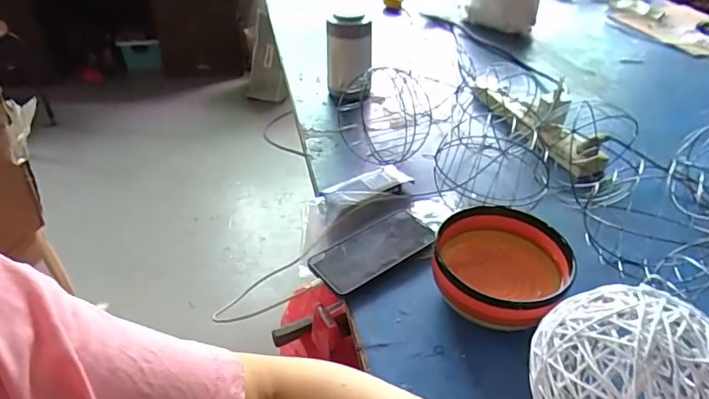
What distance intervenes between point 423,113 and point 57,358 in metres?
0.792

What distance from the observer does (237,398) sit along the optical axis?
27.6cm

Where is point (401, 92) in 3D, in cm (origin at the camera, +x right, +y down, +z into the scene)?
(8.8, -20.2, 92.2)

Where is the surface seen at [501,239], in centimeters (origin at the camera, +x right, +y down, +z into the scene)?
(17.9, 4.9, 59.5)

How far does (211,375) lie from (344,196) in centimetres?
43.6

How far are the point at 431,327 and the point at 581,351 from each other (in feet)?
0.609

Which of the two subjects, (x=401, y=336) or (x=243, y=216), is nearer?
(x=401, y=336)

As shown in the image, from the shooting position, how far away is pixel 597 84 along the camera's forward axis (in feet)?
4.070

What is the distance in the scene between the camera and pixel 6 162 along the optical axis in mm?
698

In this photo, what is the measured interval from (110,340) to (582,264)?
1.975 feet

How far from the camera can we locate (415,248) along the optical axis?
629 millimetres

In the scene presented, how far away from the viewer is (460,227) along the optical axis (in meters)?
0.606

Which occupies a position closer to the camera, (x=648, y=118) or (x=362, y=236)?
(x=362, y=236)

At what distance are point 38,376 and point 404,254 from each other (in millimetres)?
462

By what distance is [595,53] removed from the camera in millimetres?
1456

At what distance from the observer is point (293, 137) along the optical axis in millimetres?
2290

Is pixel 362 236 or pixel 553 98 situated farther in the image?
pixel 553 98

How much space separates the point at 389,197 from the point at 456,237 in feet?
0.453

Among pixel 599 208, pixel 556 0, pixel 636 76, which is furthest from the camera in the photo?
pixel 556 0

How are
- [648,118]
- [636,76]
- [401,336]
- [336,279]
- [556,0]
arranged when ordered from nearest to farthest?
1. [401,336]
2. [336,279]
3. [648,118]
4. [636,76]
5. [556,0]

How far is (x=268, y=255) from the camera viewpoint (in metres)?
1.684

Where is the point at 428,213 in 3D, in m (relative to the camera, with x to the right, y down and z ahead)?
(0.110, 0.020, 0.720)

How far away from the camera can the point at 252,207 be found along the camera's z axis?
1.879 meters
